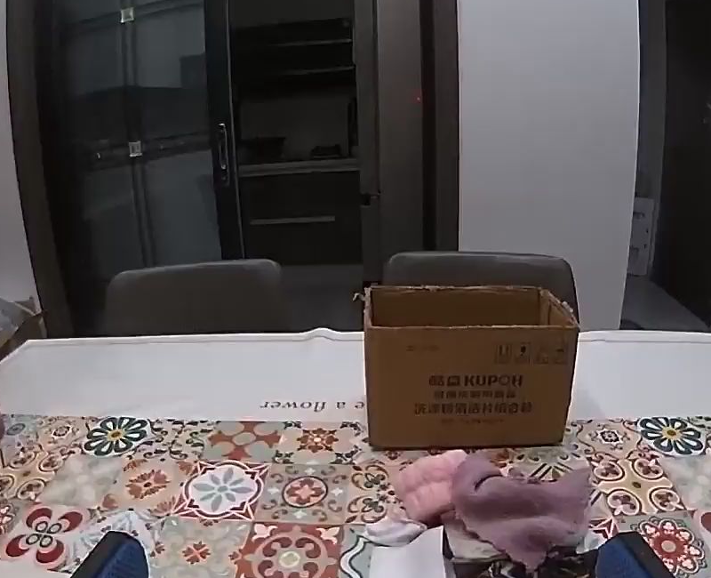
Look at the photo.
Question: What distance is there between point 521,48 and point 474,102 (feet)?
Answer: 0.8 ft

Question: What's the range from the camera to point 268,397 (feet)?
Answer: 2.4 ft

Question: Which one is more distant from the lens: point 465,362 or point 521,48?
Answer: point 521,48

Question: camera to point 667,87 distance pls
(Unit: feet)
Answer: 10.7 ft

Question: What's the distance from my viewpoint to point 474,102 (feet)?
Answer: 5.2 ft

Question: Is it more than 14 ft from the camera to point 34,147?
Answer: no

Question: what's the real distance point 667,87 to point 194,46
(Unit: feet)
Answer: 10.5 ft

